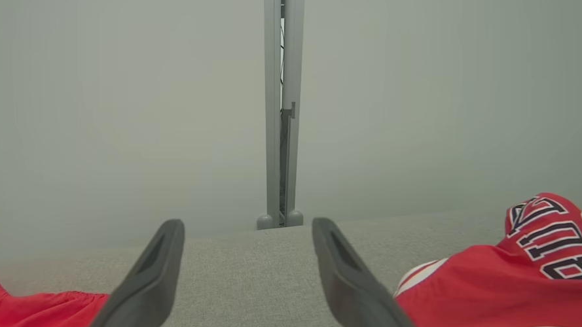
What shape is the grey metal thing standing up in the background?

It is a tall, narrow, straight upright post.

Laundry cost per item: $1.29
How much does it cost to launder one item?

$1.29 per item

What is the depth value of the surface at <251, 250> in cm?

Roughly 42.9 cm.

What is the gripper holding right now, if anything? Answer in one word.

Nothing

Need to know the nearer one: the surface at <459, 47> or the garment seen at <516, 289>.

The garment seen at <516, 289> is closest.

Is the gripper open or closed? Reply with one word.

Open

